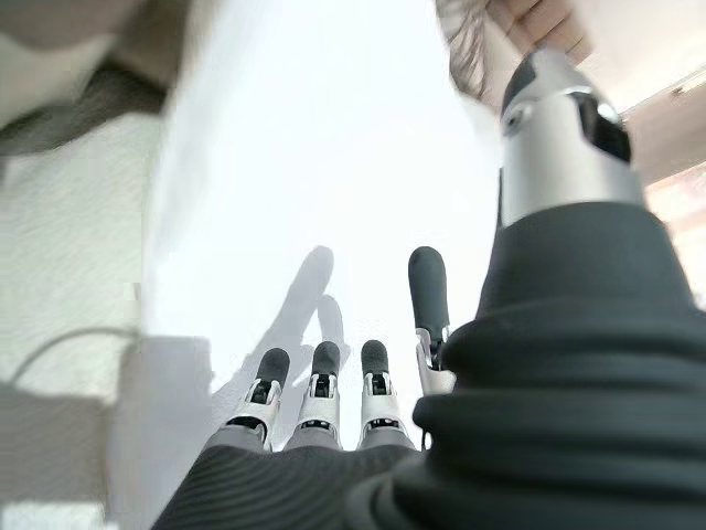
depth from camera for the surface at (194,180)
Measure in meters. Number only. 0.216
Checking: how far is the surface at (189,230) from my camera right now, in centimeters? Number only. 21.5
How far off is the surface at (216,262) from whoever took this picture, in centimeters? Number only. 22.3
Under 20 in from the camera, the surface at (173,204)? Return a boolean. true
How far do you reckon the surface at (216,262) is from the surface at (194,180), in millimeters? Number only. 54
